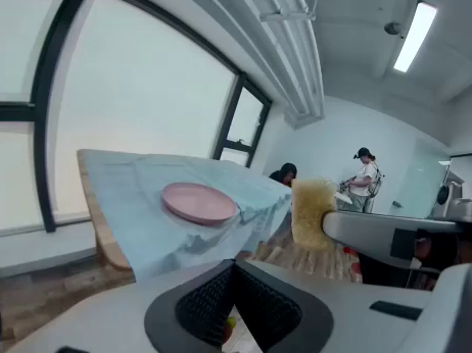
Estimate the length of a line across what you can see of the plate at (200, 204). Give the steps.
Real size ~ 24.3 cm
Edges: (162, 191), (234, 215)
Size in the image = sqrt((234 - 162)**2 + (215 - 191)**2) = 76 px
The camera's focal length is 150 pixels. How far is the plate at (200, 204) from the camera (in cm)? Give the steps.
Depth = focal length * real size / size in the image = 150 * 24.3 / 76 = 48.0 cm
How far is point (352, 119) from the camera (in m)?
2.314
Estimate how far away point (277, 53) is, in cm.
130.6
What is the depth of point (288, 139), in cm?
288.3
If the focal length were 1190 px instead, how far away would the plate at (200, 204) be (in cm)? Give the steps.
Depth = focal length * real size / size in the image = 1190 * 24.3 / 76 = 380.5 cm
